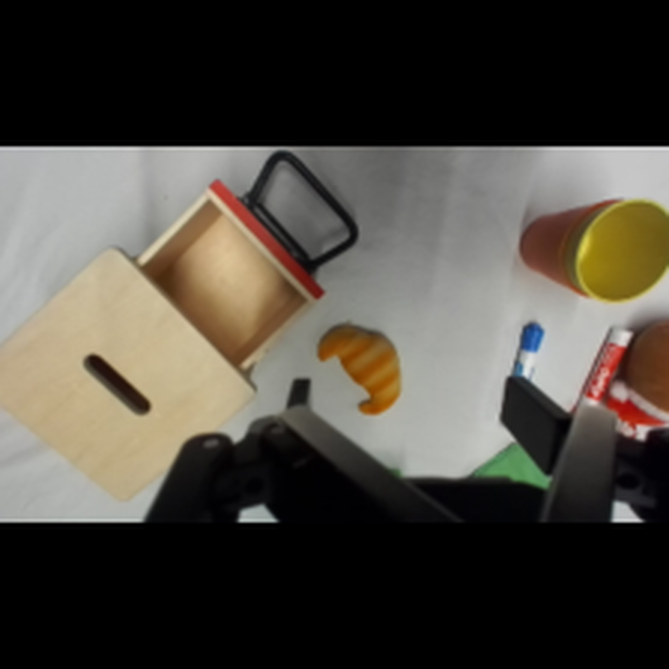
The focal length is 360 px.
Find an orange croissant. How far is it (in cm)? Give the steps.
Pixel: (368, 359)
Edges: (338, 329), (396, 401)
Size in the image = √((396 − 338)² + (401 − 329)²) = 92 px
Actual size ≈ 10.6 cm
Depth = focal length × actual size / size in the image = 360 × 10.6 / 92 = 41.5 cm
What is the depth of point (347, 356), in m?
0.390
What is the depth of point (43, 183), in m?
0.339
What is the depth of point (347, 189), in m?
0.358
